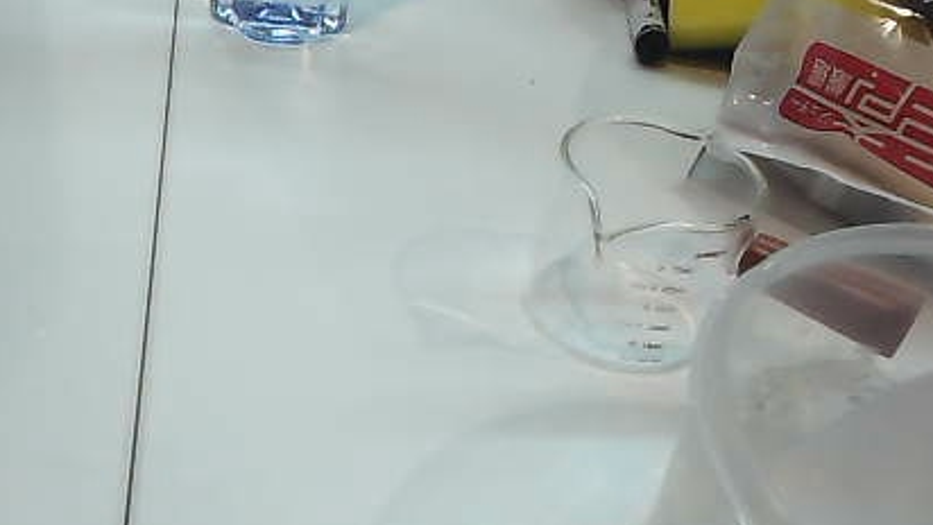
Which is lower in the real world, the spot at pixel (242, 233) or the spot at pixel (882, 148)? The spot at pixel (242, 233) is lower.
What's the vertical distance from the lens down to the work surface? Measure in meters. The camera is at 0.201 metres.
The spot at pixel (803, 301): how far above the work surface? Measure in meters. It's 0.065 metres up.
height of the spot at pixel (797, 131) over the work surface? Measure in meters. Its height is 0.034 metres.
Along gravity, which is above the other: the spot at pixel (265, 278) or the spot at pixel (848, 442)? The spot at pixel (848, 442) is higher.
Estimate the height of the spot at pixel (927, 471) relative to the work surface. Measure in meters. Its height is 0.046 metres.
